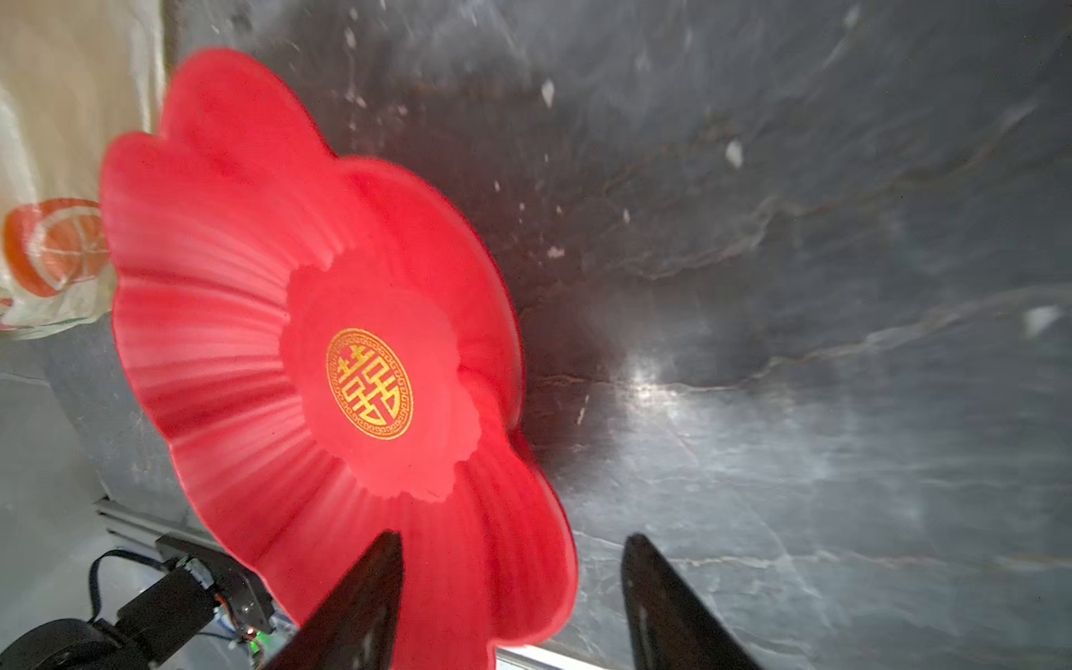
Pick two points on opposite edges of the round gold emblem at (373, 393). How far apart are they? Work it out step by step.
Physical size ≈ 6.0 cm
Edges: (342, 330), (396, 437)
Apparent size = √((396 − 342)² + (437 − 330)²) = 120 px
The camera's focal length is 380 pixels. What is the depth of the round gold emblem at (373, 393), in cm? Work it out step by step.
Depth = focal length × physical size / apparent size = 380 × 6.0 / 120 = 19.0 cm
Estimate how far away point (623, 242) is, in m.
0.13
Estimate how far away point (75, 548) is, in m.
0.53
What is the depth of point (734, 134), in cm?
10.4
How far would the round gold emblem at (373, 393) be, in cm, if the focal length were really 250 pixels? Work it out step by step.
Depth = focal length × physical size / apparent size = 250 × 6.0 / 120 = 12.5 cm
